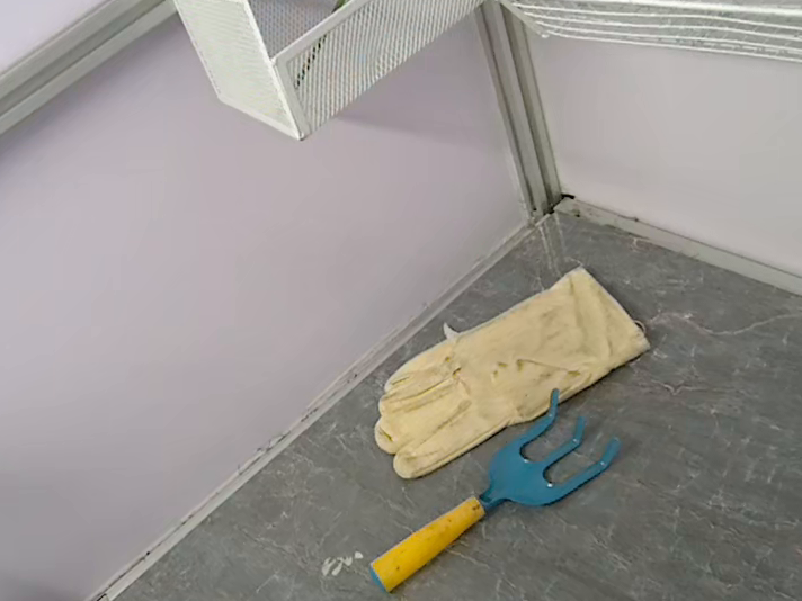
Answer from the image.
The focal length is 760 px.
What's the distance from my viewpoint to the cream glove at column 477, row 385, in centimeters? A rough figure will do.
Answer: 70 centimeters
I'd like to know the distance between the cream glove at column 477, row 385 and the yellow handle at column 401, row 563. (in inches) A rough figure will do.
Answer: 7 inches
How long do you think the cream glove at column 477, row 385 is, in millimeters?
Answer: 243 millimeters
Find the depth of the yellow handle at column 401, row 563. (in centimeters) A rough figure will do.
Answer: 60 centimeters
